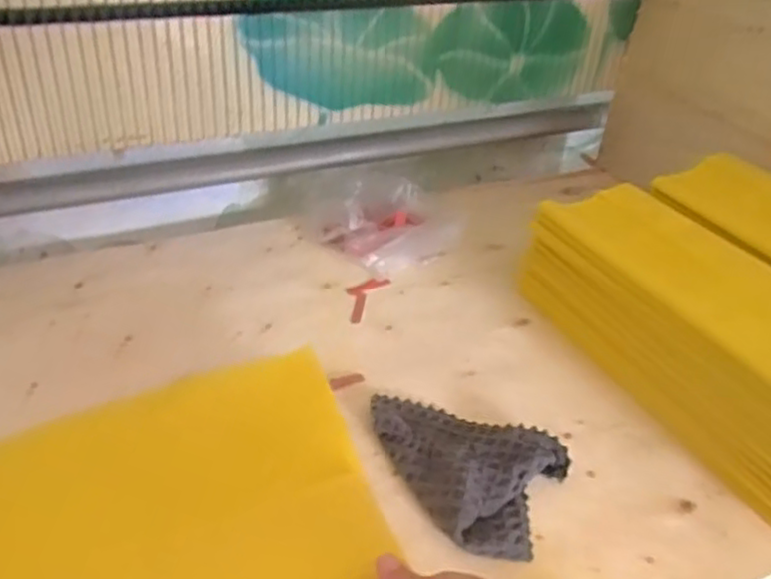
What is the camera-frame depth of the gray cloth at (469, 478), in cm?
57.0
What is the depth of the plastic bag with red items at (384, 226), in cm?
82.2
